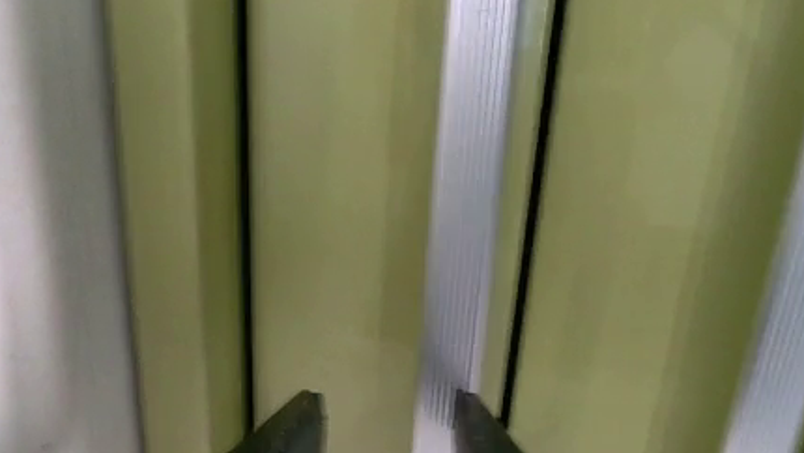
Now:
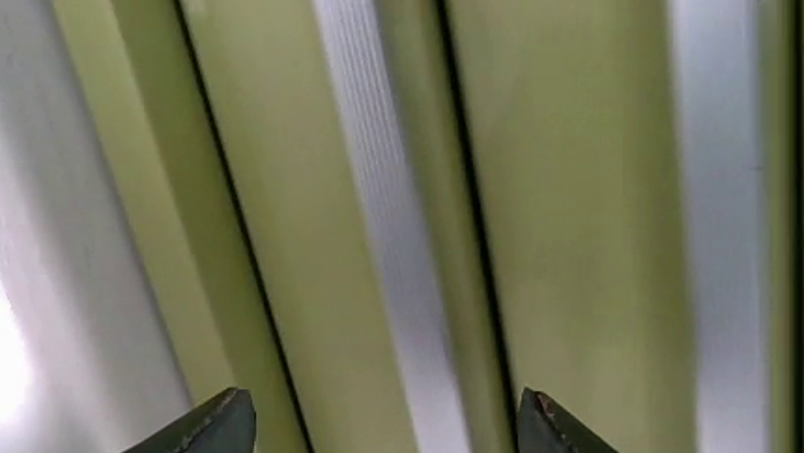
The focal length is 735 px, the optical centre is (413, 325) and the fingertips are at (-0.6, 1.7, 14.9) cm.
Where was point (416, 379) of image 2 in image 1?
[427, 399]
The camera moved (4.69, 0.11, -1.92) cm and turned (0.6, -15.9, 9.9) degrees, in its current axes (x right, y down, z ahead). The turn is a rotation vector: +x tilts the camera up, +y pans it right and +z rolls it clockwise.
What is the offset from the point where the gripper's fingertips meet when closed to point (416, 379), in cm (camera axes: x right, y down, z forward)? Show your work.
Match in image 1: (427, 399)
Lens distortion: small
With the camera's turn undone = (427, 399) rotated by (-0.6, 15.9, -9.9) degrees = (651, 389)
Shift in x = 651 - 416 = 235 px
Pixels from centre = 651 - 413 = 238 px
Depth = (focal length * move right - pixels from centre * move ahead) / shift = (735 * 4.69 - 238 * (-1.92)) / 235 = (3447.15 - (-456.96)) / 235 = 3904.11 / 235 = 16.6 cm
Right of the camera = (x - centre x) * depth / focal length = (416 - 413) * 16.6 / 735 = 0.1 cm
Down from the camera = (y - centre y) * depth / focal length = (379 - 325) * 16.6 / 735 = 1.2 cm
From the fingertips = (right, down, depth) - fingertips = (0.1, 1.2, 16.6) - (-0.6, 1.7, 14.9) = (0.7, -0.5, 1.7) cm
Would the fingertips close on that exact spot? maybe
